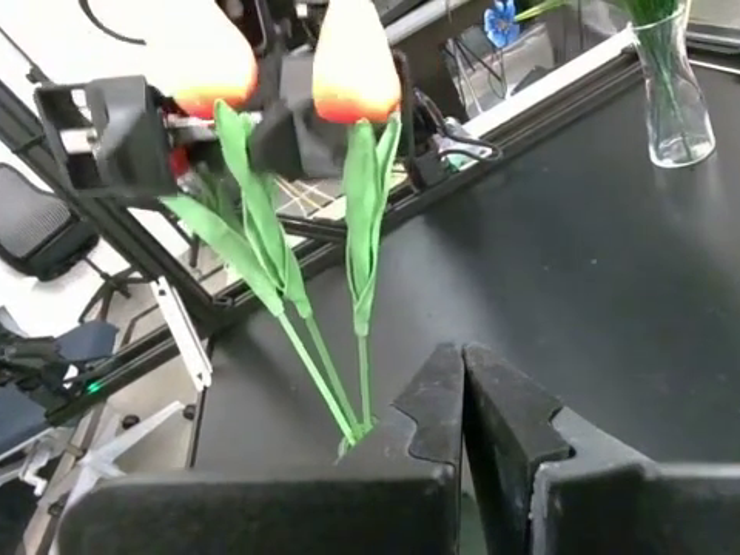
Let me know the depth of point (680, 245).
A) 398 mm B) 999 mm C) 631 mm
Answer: A)
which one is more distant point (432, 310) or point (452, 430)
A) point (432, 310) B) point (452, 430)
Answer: A)
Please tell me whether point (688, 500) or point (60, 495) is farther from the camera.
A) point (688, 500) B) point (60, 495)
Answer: B)
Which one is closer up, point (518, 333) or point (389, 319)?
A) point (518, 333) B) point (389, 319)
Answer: A)
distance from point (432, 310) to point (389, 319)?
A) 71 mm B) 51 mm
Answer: B)
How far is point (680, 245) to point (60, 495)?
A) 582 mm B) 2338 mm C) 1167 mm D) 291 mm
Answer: B)
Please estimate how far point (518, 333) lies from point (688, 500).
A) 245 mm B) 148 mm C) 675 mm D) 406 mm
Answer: D)
